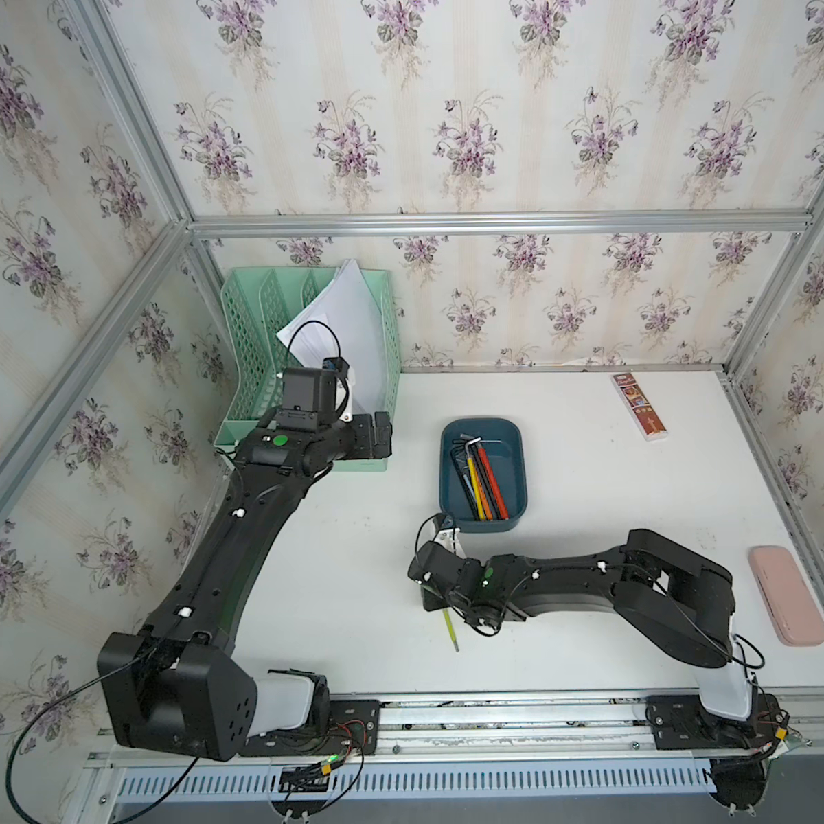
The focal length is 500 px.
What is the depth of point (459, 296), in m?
1.13
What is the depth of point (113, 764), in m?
0.72
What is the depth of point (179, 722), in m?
0.41
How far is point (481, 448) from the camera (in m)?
1.07
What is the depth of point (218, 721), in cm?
40.7
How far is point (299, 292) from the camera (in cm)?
99.7
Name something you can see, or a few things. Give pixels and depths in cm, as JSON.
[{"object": "large black hex key", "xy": [459, 456], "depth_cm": 106.4}, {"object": "green plastic desk organizer", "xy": [259, 303], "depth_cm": 99.9}, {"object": "aluminium mounting rail", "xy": [419, 726], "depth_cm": 75.9}, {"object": "white paper stack", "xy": [344, 319], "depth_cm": 94.9}]
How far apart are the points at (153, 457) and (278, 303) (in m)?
0.39
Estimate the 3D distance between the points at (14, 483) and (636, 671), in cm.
88.4
